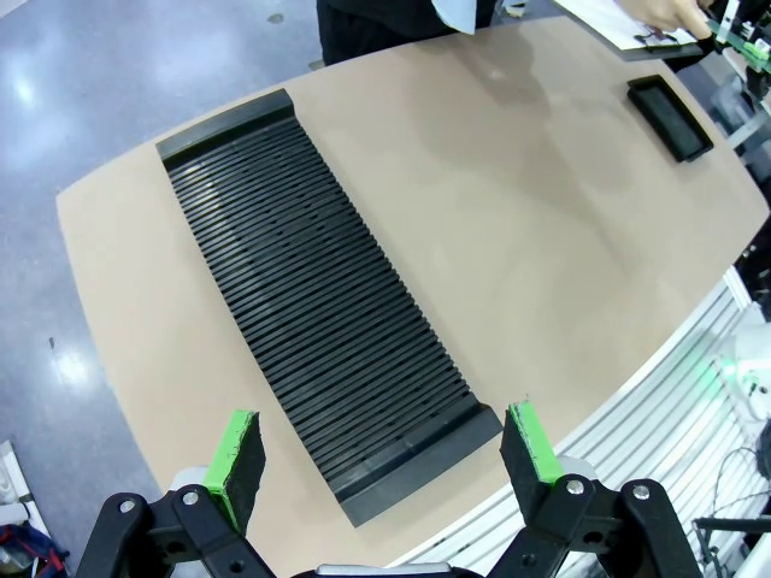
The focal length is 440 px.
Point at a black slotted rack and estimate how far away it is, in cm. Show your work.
Location: (319, 326)
Edge pixels: (247, 343), (384, 255)
Size in the image = sqrt((384 - 247)**2 + (343 - 255)**2) = 163 px
True size ~ 17.6 cm
Distance from the camera = focal length * true size / size in the image = 440 * 17.6 / 163 = 47.5 cm
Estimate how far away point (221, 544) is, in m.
0.08
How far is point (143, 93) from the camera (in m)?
1.48
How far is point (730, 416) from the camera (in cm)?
69.3
